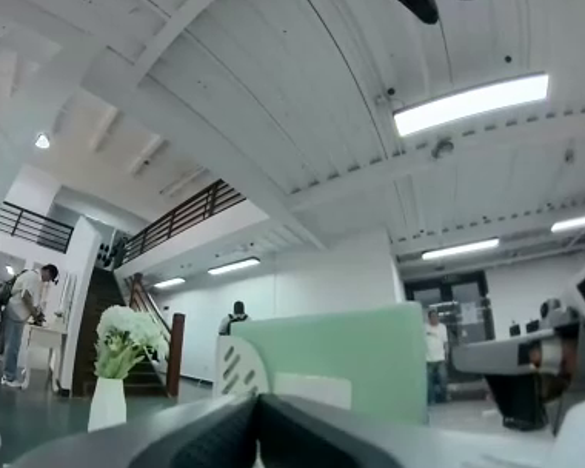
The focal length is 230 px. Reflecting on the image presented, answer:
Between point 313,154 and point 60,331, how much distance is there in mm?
3524

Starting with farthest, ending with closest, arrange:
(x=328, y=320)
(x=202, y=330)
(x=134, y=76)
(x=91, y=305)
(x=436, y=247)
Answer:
(x=202, y=330)
(x=436, y=247)
(x=91, y=305)
(x=134, y=76)
(x=328, y=320)

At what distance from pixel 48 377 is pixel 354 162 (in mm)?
4828

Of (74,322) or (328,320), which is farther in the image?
(74,322)

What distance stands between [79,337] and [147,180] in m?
5.512

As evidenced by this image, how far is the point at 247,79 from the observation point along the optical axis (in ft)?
5.271

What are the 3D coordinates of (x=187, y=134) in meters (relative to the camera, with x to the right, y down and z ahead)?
(-0.801, -0.817, 1.699)

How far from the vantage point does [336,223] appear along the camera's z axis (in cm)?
337.1

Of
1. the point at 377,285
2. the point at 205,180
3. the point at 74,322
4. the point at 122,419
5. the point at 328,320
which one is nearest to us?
the point at 328,320

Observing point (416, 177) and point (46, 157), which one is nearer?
point (416, 177)

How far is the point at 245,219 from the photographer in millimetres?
3001

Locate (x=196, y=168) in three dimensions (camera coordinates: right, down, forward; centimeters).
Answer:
(-253.5, -184.8, 596.1)

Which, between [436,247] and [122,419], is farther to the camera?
[436,247]

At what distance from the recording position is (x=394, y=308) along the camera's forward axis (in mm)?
189

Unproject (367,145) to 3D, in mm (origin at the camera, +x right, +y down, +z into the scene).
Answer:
(711, -844, 2203)

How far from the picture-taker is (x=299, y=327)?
0.753 feet

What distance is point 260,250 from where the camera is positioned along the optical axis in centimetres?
404.0

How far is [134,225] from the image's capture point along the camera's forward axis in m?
6.284

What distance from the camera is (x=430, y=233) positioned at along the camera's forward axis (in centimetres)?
359.3

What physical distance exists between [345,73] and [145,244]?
492.0 centimetres

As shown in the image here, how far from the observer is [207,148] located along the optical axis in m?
1.845

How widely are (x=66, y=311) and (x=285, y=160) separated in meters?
3.169

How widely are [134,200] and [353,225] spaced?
6.168 metres
